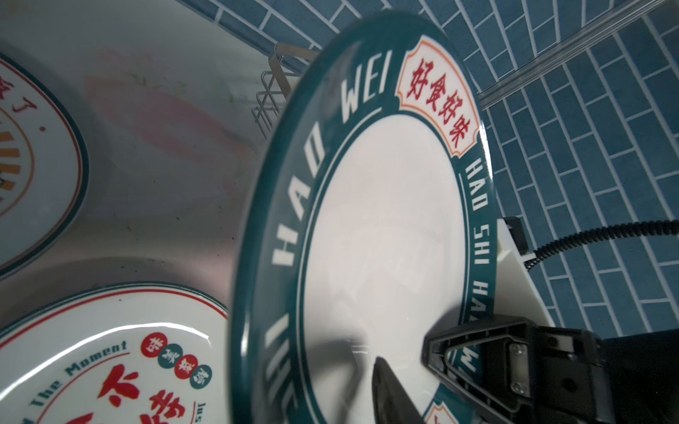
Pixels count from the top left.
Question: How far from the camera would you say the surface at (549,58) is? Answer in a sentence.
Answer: The depth of the surface at (549,58) is 22.9 inches.

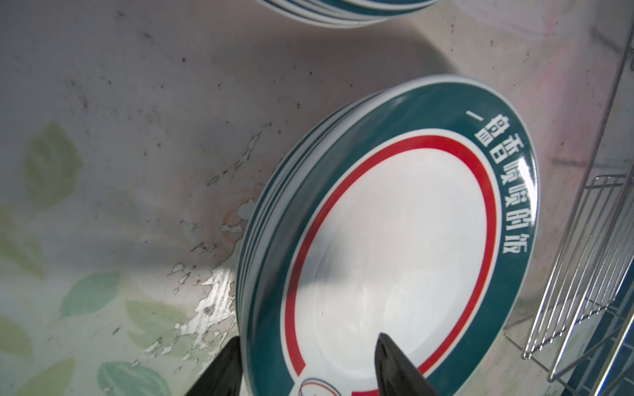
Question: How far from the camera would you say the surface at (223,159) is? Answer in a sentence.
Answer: The depth of the surface at (223,159) is 4.4 inches.

